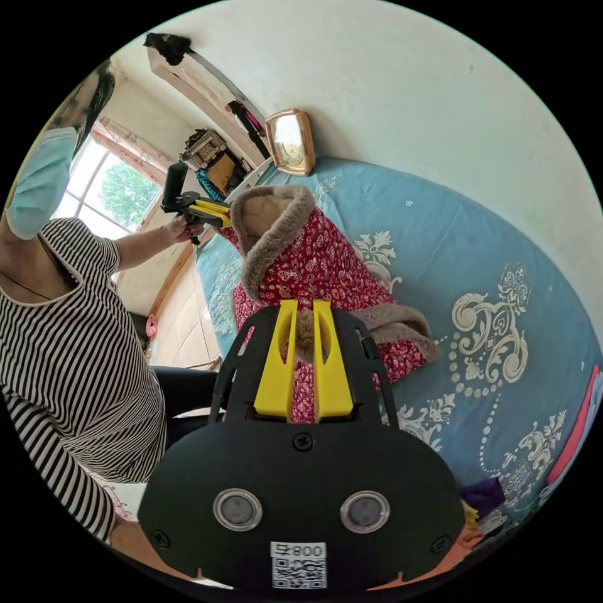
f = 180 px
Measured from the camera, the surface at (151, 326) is 2.68 meters away.
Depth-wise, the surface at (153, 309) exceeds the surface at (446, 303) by 2.66 meters.
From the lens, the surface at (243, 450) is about 0.04 meters away.
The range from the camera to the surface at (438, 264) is 0.33 meters.
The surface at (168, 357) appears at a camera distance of 2.16 meters.
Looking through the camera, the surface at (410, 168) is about 0.42 meters away.
